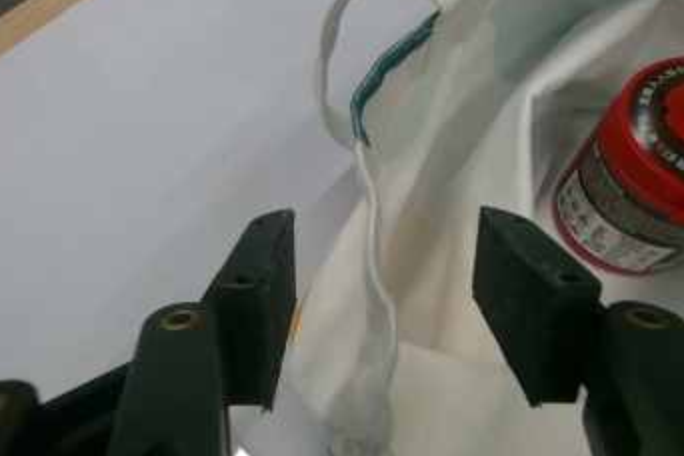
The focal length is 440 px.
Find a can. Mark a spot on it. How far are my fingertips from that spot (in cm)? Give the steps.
Where the fingertips would meet: pixel (379, 247), depth: about 11.4 cm
Can: pixel (661, 185), depth: about 14.5 cm
Ahead = object depth - fingertip depth = 14.5 - 11.4 = 3.1 cm
Right of the fingertips: about 9.8 cm
Down from the fingertips: about -1.9 cm
Distance = sqrt(ahead^2 + right^2 + down^2) = sqrt(3.1^2 + 9.8^2 + (-1.9)^2) = 10.5 cm
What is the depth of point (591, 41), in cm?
17.1
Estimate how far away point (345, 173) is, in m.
0.241
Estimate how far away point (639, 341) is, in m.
0.063
